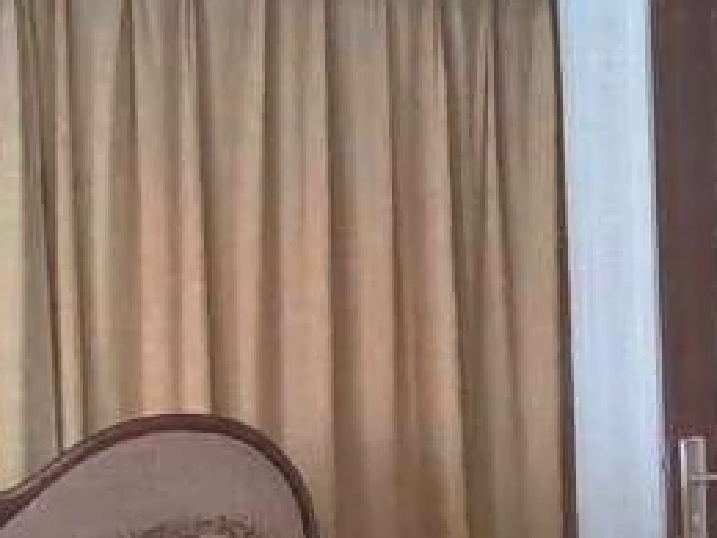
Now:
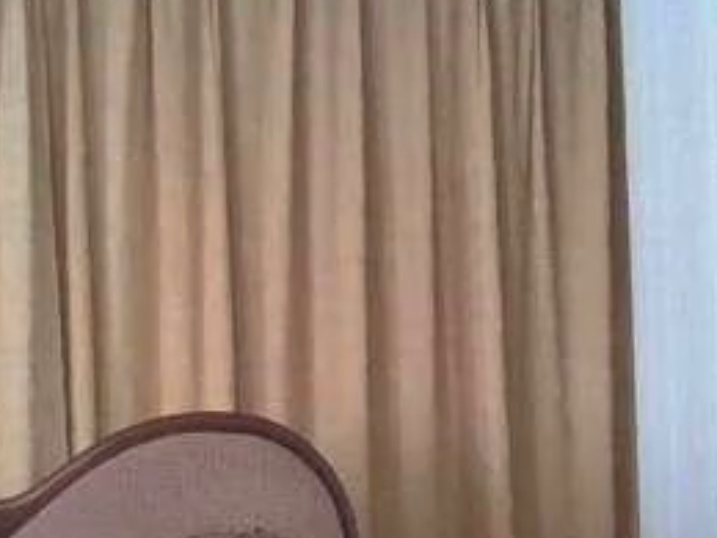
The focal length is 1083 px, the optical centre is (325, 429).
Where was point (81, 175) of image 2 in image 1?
[70, 197]
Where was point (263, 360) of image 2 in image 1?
[235, 366]
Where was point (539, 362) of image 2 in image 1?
[492, 367]
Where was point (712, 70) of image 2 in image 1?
[633, 106]
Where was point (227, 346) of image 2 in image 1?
[204, 353]
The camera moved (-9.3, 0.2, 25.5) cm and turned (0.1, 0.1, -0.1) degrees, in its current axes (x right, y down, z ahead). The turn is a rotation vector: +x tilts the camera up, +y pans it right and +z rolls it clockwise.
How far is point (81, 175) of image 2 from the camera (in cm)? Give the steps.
Match in image 1: (70, 197)
Lens distortion: small
Corrected for the turn = (70, 197) rotated by (-0.1, -0.1, 0.1) degrees = (69, 198)
Parallax in y = 198 - 175 = 23 px
Pixels from centre = 198 - 429 = -231 px
Depth = (focal length * move down - pixels from centre * move ahead) / parallax = (1083 * 0.2 - (-231) * 25.5) / 23 = (216.6 - (-5890.5)) / 23 = 6107.1 / 23 = 265.5 cm
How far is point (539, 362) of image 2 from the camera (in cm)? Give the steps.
Match in image 1: (492, 367)
Lens distortion: small
Corrected for the turn = (492, 367) rotated by (-0.1, -0.1, 0.1) degrees = (490, 369)
Parallax in x = 490 - 539 = -49 px
Pixels from centre = 490 - 325 = 165 px
Depth = (focal length * move right - pixels from centre * move ahead) / parallax = (1083 * (-9.3) - 165 * 25.5) / (-49) = (-10071.9 - 4207.5) / (-49) = -14279.4 / (-49) = 291.4 cm
